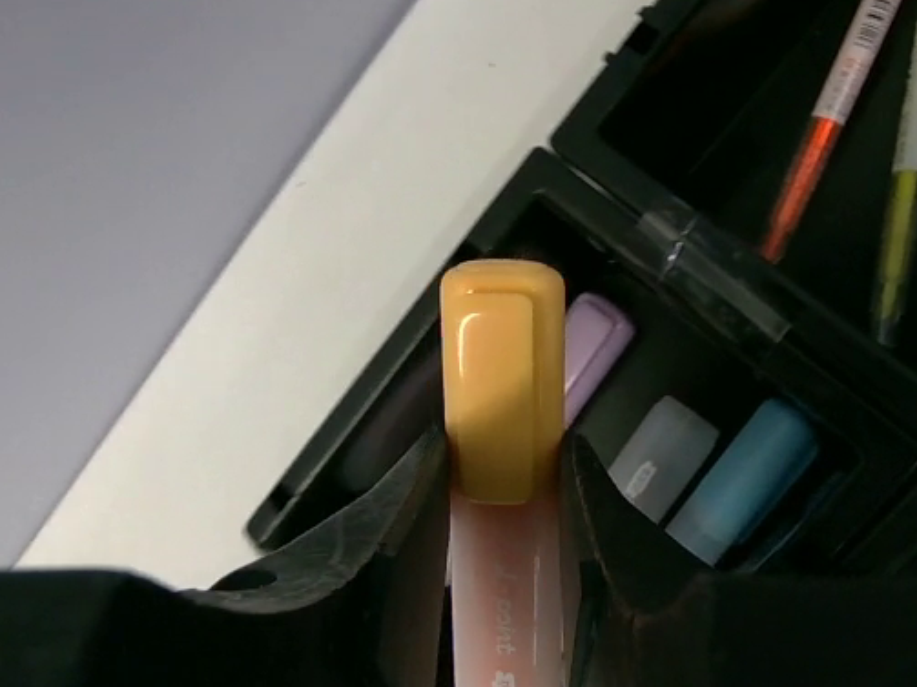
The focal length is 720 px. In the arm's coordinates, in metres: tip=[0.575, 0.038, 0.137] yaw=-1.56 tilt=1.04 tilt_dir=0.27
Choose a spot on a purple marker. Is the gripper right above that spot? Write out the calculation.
Purple marker: at (595, 341)
Where the gripper would land: (506, 452)
Offset right in the image ≈ -0.011 m (measured in the arm's xy plane; from this camera angle, the point appears right of the landing spot)
Offset up in the image ≈ 0.035 m
Image right, in the arm's axes = (cos(yaw), sin(yaw)) = (cos(-1.56), sin(-1.56)) = (0.011, -1.000)
Image up, in the arm's axes = (-sin(yaw), cos(yaw)) = (1.000, 0.011)
Move = offset right × image right + offset up × image up = -0.011 × (0.011, -1.000) + 0.035 × (1.000, 0.011) = (0.035, 0.011) m
Target = tip + move = (0.575, 0.038) + (0.035, 0.011) = (0.610, 0.049) m
Length of the move = √(0.035² + 0.011²) = 0.037 m
Lined up (within 0.02 m)? 0.037 ≥ 0.02, so no
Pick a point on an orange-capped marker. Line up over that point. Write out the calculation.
Orange-capped marker: at (504, 383)
Where the gripper would land: (506, 452)
Offset right in the image ≈ 0.008 m
Offset up in the image ≈ 0.013 m
Image right, in the arm's axes = (cos(yaw), sin(yaw)) = (cos(-1.56), sin(-1.56)) = (0.011, -1.000)
Image up, in the arm's axes = (-sin(yaw), cos(yaw)) = (1.000, 0.011)
Move = offset right × image right + offset up × image up = 0.008 × (0.011, -1.000) + 0.013 × (1.000, 0.011) = (0.013, -0.008) m
Target = tip + move = (0.575, 0.038) + (0.013, -0.008) = (0.588, 0.030) m
Length of the move = √(0.013² + (-0.008)²) = 0.015 m
Lined up before moving (within 0.02 m)? 0.015 < 0.02, so yes
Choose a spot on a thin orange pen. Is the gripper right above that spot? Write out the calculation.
Thin orange pen: at (826, 102)
Where the gripper would land: (506, 452)
Offset right in the image ≈ 0.064 m
Offset up in the image ≈ 0.105 m
Image right, in the arm's axes = (cos(yaw), sin(yaw)) = (cos(-1.56), sin(-1.56)) = (0.011, -1.000)
Image up, in the arm's axes = (-sin(yaw), cos(yaw)) = (1.000, 0.011)
Move = offset right × image right + offset up × image up = 0.064 × (0.011, -1.000) + 0.105 × (1.000, 0.011) = (0.106, -0.063) m
Target = tip + move = (0.575, 0.038) + (0.106, -0.063) = (0.681, -0.025) m
Length of the move = √(0.106² + (-0.063)²) = 0.123 m
Lined up (within 0.02 m)? 0.123 ≥ 0.02, so no
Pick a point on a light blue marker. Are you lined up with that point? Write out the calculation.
Light blue marker: at (746, 476)
Where the gripper would land: (506, 452)
Offset right in the image ≈ 0.036 m
Offset up in the image ≈ -0.008 m
Image right, in the arm's axes = (cos(yaw), sin(yaw)) = (cos(-1.56), sin(-1.56)) = (0.011, -1.000)
Image up, in the arm's axes = (-sin(yaw), cos(yaw)) = (1.000, 0.011)
Move = offset right × image right + offset up × image up = 0.036 × (0.011, -1.000) + (-0.008) × (1.000, 0.011) = (-0.008, -0.036) m
Target = tip + move = (0.575, 0.038) + (-0.008, -0.036) = (0.567, 0.002) m
Length of the move = √((-0.008)² + (-0.036)²) = 0.037 m
Lined up (within 0.02 m)? 0.037 ≥ 0.02, so no
